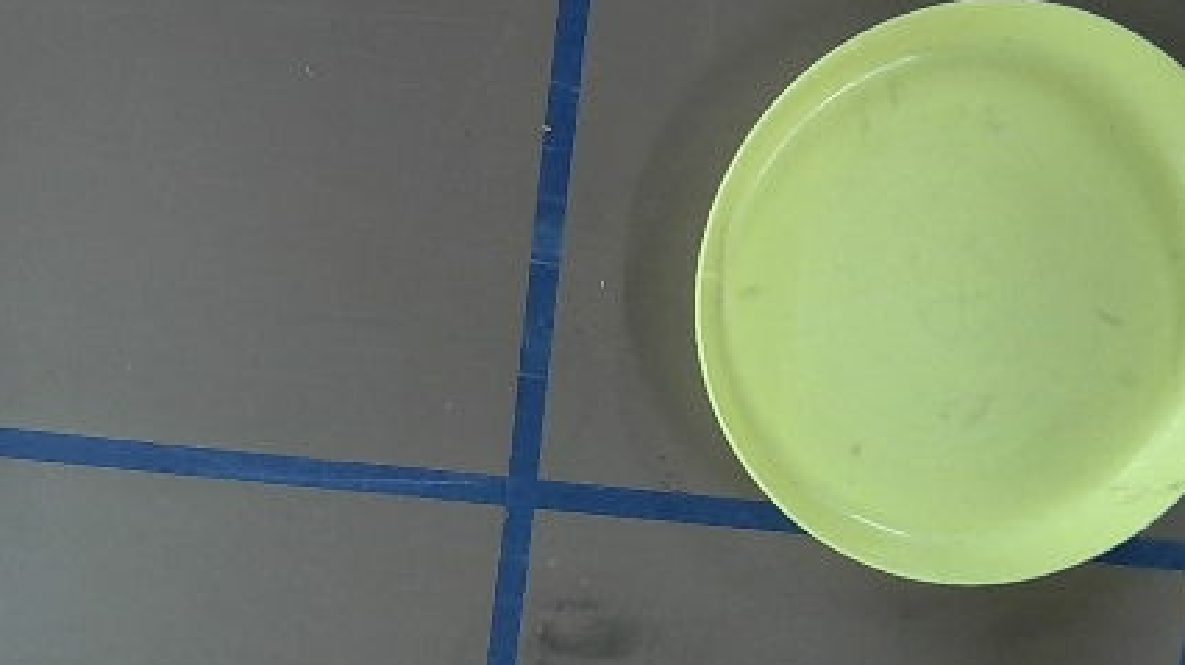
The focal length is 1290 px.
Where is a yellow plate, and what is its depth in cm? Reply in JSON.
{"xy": [980, 287], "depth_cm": 42.2}
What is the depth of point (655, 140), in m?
0.418
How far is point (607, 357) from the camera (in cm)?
42.7
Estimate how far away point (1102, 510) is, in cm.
42.2
